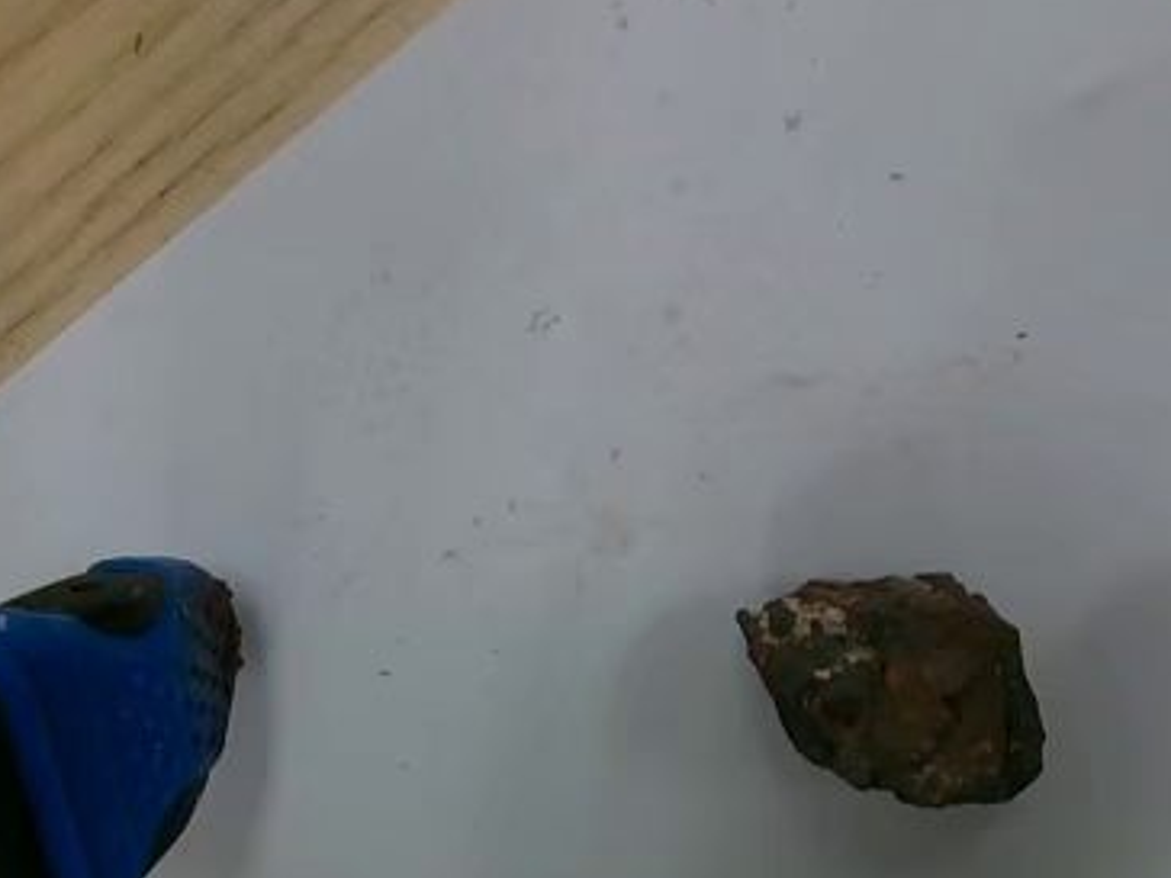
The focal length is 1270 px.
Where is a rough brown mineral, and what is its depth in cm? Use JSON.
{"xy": [895, 676], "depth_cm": 10.0}
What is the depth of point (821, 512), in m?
0.114
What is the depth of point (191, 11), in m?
0.103
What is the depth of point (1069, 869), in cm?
12.3
